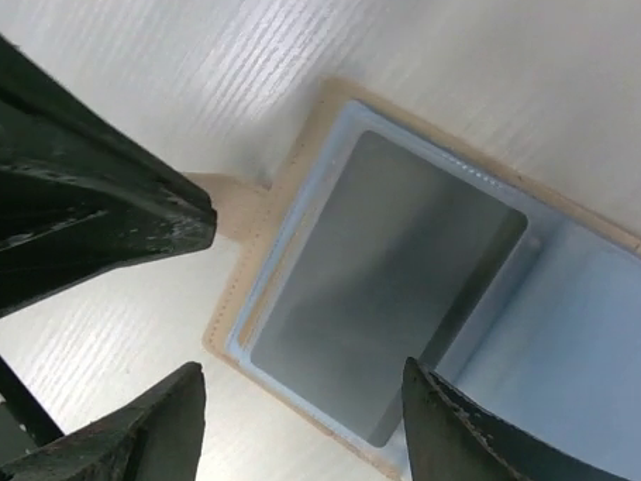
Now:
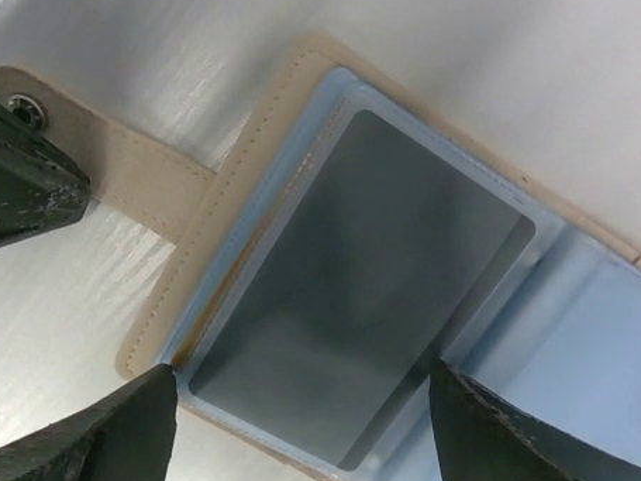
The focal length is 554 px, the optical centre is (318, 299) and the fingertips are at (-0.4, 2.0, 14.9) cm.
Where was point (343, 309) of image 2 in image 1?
[363, 294]
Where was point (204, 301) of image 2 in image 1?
[260, 290]
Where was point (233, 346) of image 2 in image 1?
[280, 325]
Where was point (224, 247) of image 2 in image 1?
[273, 246]
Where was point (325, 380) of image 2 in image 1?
[353, 357]
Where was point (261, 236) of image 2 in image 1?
[297, 236]
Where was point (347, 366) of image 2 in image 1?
[370, 344]
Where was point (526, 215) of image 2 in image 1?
[515, 207]
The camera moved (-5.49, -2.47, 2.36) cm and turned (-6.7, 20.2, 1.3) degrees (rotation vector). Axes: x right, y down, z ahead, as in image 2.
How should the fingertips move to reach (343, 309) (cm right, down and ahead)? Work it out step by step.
Same point in image 1: (363, 294)
Lens distortion: small
Corrected for the turn = (363, 294) rotated by (6.7, -20.2, -1.3) degrees = (162, 228)
Parallax in x = 162 − 343 = -181 px
Pixels from centre = 162 − 318 = -156 px
Depth = (focal length × move right − pixels from centre × move ahead) ÷ parallax = (554 × (-5.49) − (-156) × 2.36) ÷ (-181) = (-3041.46 − (-368.16)) ÷ (-181) = -2673.3 ÷ (-181) = 14.8 cm
Right of the camera = (x − centre x) × depth ÷ focal length = (343 − 318) × 14.8 ÷ 554 = 0.7 cm
Down from the camera = (y − centre y) × depth ÷ focal length = (309 − 299) × 14.8 ÷ 554 = 0.3 cm
Offset = (right, down, depth) − fingertips = (0.7, 0.3, 14.8) − (-0.4, 2.0, 14.9) = (1.1, -1.7, -0.1) cm
Between the fingers? maybe
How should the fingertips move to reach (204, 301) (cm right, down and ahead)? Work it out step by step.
Same point in image 1: (260, 290)
Lens distortion: small
Corrected for the turn = (260, 290) rotated by (6.7, -20.2, -1.3) degrees = (43, 223)
Parallax in x = 43 − 204 = -161 px
Pixels from centre = 43 − 318 = -275 px
Depth = (focal length × move right − pixels from centre × move ahead) ÷ parallax = (554 × (-5.49) − (-275) × 2.36) ÷ (-161) = (-3041.46 − (-649)) ÷ (-161) = -2392.46 ÷ (-161) = 14.9 cm
Right of the camera = (x − centre x) × depth ÷ focal length = (204 − 318) × 14.9 ÷ 554 = -3.1 cm
Down from the camera = (y − centre y) × depth ÷ focal length = (301 − 299) × 14.9 ÷ 554 = 0.1 cm
Offset = (right, down, depth) − fingertips = (-3.1, 0.1, 14.9) − (-0.4, 2.0, 14.9) = (-2.7, -1.9, 0.0) cm
Between the fingers? maybe
